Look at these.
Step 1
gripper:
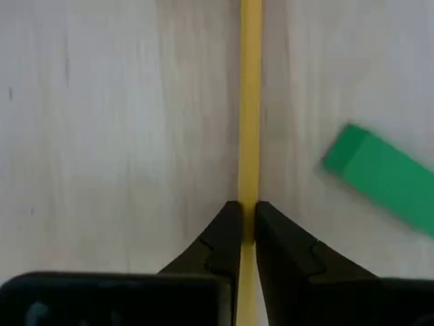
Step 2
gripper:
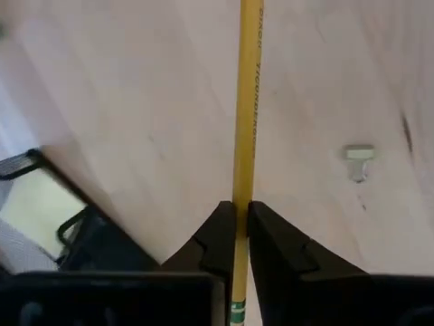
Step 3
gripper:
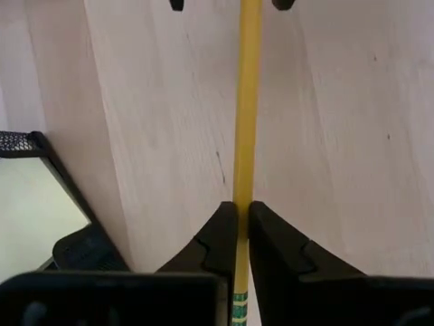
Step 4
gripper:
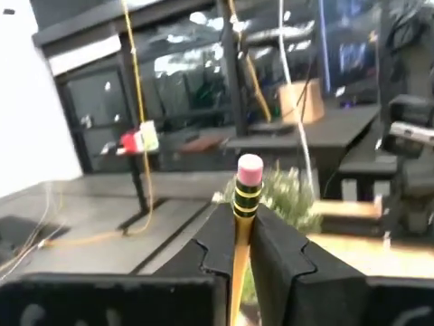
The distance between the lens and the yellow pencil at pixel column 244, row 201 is 90mm.
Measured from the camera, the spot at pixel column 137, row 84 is 4109mm away.
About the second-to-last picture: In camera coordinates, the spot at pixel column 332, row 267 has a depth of 61mm.
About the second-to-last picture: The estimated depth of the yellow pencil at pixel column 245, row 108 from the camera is 102mm.
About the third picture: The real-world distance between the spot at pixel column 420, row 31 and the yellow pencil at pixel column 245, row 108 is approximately 141mm.
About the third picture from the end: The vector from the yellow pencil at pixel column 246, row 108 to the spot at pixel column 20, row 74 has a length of 256mm.
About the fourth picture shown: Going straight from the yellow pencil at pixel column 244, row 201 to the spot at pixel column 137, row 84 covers 4320mm.
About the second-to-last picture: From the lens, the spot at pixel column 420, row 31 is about 171mm away.
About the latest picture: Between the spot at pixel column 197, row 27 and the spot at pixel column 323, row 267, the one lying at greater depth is the spot at pixel column 197, row 27.
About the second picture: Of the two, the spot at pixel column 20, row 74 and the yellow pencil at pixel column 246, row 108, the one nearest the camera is the yellow pencil at pixel column 246, row 108.
